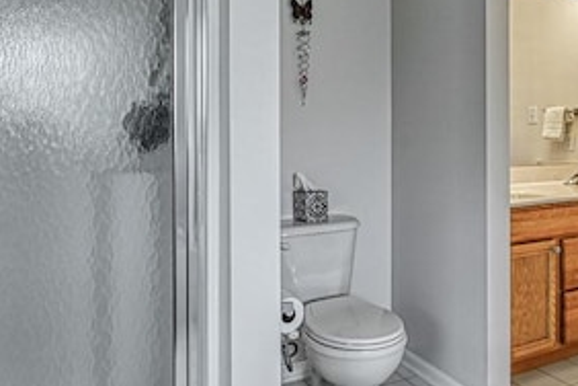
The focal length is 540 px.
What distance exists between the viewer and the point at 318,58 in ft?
8.15

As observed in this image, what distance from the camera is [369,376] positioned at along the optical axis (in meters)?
1.92

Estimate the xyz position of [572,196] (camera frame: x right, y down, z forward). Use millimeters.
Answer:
(1341, 9, 2427)

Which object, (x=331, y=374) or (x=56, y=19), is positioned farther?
(x=331, y=374)

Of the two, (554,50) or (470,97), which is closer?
(470,97)

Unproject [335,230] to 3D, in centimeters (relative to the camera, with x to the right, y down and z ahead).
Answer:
(21, 15, 233)

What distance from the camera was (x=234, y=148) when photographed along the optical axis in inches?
51.3

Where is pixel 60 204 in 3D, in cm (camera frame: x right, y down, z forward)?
(-54, 2, 138)

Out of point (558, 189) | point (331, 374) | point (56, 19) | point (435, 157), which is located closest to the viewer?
point (56, 19)

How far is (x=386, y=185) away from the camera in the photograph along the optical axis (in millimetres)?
2678

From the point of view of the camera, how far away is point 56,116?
1346mm

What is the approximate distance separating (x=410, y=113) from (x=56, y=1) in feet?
5.36

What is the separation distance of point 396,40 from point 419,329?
1386 millimetres

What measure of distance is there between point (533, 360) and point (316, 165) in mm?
1345

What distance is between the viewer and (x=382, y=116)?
8.64 ft

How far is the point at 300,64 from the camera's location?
2.45 meters

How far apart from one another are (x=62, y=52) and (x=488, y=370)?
72.2 inches

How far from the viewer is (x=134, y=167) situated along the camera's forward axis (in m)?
1.43

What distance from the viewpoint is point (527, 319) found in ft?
7.75

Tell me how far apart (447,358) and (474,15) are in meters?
1.45

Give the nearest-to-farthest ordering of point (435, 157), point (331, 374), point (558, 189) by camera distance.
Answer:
point (331, 374)
point (435, 157)
point (558, 189)

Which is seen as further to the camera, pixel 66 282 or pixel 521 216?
pixel 521 216

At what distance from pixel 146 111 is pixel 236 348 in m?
0.63
